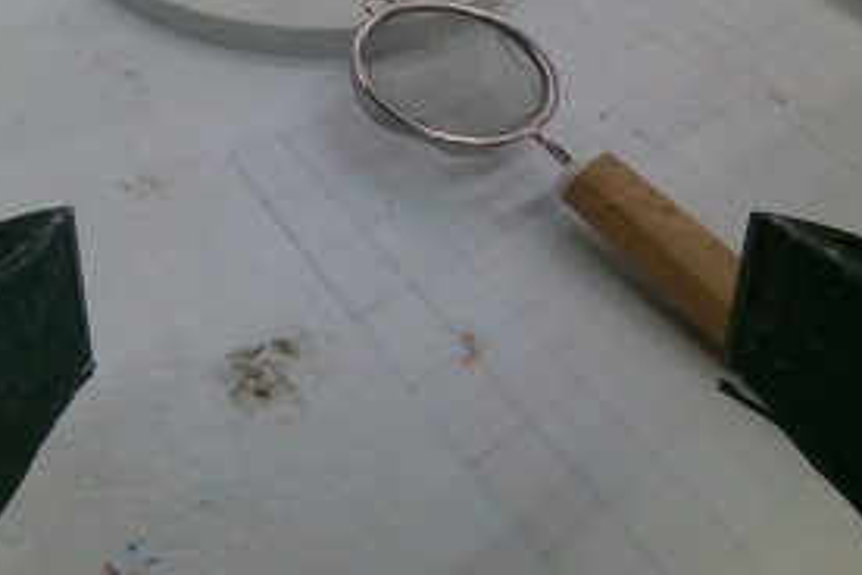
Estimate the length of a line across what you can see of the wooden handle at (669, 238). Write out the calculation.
Real span ≈ 1.9 cm
Opposite edges: (640, 269), (688, 220)
Span in pixels = sqrt((688 - 640)^2 + (269 - 220)^2) = 69 px
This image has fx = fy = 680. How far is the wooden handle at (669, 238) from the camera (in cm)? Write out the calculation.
Distance from the camera = focal length * real span / span in pixels = 680 * 1.9 / 69 = 18.7 cm
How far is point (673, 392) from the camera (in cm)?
17.8
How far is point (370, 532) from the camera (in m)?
0.148
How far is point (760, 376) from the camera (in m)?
0.087
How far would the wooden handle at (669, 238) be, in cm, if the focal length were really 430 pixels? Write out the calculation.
Distance from the camera = focal length * real span / span in pixels = 430 * 1.9 / 69 = 11.8 cm
